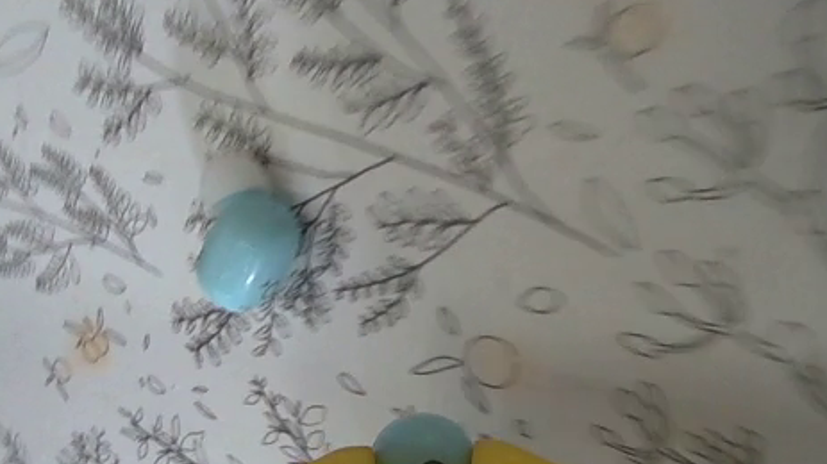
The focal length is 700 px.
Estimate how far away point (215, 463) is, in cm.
14.5
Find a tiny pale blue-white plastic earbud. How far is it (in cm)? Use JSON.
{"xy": [250, 250], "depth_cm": 11.6}
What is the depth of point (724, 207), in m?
0.094
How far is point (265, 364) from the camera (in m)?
0.135
